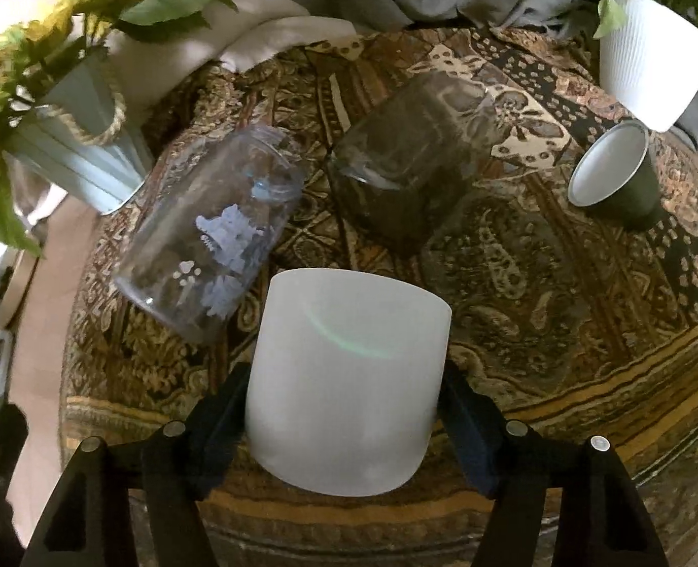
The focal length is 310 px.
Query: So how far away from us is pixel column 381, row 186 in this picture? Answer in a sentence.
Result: In camera coordinates, pixel column 381, row 186 has a depth of 12.6 cm.
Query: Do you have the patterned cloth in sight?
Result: yes
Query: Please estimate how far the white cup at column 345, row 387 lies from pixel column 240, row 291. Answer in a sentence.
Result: Taking depth into account, the white cup at column 345, row 387 and pixel column 240, row 291 are 9.6 cm apart.
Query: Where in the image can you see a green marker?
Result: This image doesn't seem to have a green marker in it.
